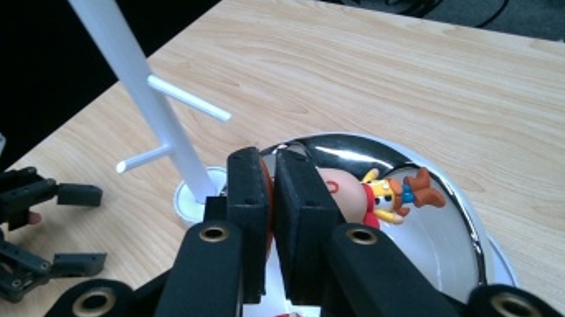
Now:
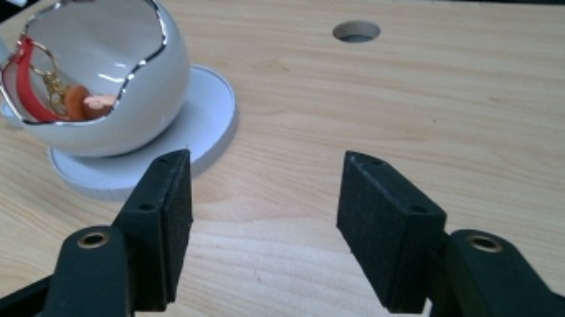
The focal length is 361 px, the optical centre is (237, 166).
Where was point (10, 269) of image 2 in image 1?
out of view
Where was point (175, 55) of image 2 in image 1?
hidden
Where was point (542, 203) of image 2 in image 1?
out of view
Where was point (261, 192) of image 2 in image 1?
out of view
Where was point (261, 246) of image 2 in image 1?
out of view
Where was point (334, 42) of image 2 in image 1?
out of view
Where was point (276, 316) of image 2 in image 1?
out of view
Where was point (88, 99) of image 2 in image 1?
hidden
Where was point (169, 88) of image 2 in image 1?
out of view
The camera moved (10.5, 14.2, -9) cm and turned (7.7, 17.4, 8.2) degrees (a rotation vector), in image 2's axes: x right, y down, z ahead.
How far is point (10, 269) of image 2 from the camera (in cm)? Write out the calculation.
In image 1: out of view, so can't triangulate
Estimated depth ≈ 24.6 cm
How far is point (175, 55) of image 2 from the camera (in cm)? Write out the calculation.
In image 1: hidden, so can't triangulate
Estimated depth ≈ 25.0 cm
